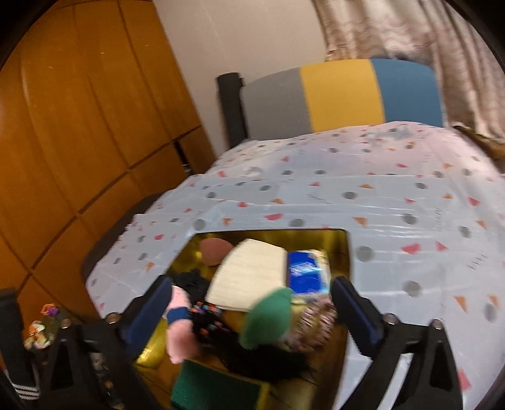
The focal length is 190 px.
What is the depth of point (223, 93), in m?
1.04
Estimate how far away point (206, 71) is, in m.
1.08
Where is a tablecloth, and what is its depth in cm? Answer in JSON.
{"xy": [378, 195], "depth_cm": 34.9}
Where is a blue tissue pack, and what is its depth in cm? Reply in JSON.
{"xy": [304, 271], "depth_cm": 23.5}
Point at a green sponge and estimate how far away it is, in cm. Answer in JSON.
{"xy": [268, 319], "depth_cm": 15.1}
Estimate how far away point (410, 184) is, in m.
0.34
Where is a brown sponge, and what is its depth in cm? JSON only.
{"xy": [214, 248], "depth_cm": 31.2}
